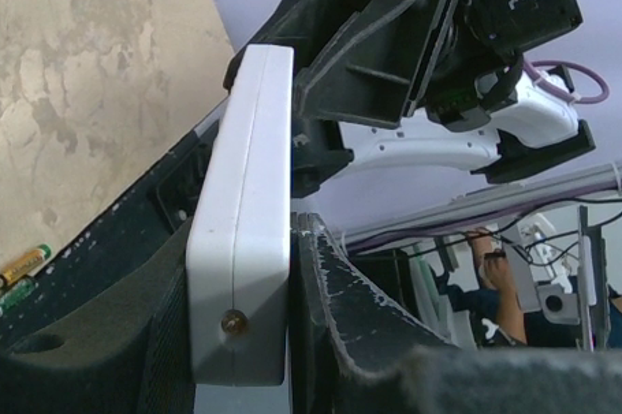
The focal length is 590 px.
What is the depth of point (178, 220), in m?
0.530
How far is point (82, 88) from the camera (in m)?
0.473
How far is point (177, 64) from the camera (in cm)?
63.7
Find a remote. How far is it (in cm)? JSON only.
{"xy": [245, 187], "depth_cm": 12.8}
